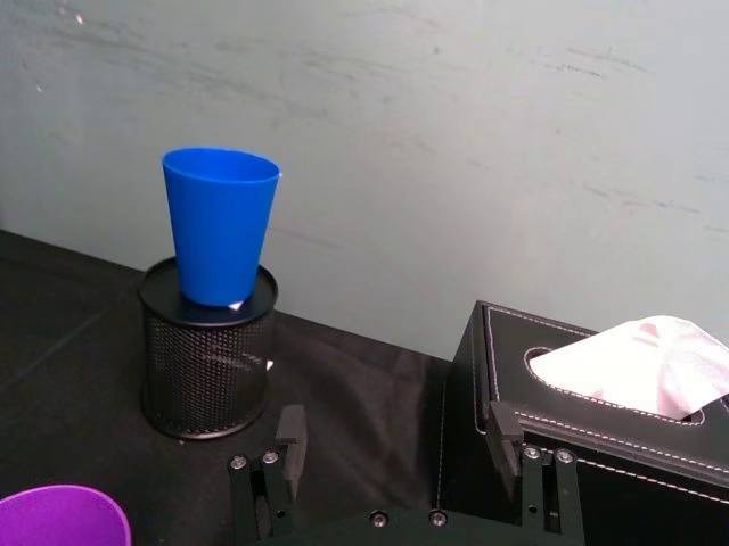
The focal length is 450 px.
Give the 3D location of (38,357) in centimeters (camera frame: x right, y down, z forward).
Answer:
(-24.0, 6.2, 32.8)

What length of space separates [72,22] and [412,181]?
0.534 meters

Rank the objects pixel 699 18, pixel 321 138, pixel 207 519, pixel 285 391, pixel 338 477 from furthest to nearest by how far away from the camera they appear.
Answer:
pixel 321 138 → pixel 699 18 → pixel 285 391 → pixel 338 477 → pixel 207 519

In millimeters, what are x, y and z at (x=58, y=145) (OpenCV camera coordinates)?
(-500, -211, 728)

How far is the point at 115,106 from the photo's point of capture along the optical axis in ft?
2.211

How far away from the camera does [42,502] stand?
0.170 m

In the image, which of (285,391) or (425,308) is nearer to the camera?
(285,391)

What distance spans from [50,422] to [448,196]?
50.3cm

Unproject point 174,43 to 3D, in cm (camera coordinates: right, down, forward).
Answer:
(-25.9, -31.7, 61.2)

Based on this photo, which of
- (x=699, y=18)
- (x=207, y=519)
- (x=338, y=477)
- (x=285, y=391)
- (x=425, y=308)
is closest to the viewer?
(x=207, y=519)

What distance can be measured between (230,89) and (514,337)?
20.54 inches

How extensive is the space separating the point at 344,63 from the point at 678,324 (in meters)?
0.480

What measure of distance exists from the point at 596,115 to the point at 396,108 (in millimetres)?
242

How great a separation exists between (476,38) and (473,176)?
16.7cm

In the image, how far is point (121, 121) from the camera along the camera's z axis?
683 millimetres

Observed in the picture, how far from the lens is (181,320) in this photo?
0.823ft

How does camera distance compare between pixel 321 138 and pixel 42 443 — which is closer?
pixel 42 443

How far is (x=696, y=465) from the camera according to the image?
0.237 metres

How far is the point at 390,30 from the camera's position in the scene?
1.785ft

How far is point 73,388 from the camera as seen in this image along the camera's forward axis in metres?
0.312

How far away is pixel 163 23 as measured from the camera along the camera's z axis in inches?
23.75

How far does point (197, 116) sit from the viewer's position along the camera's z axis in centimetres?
65.2

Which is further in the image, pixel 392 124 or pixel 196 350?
pixel 392 124
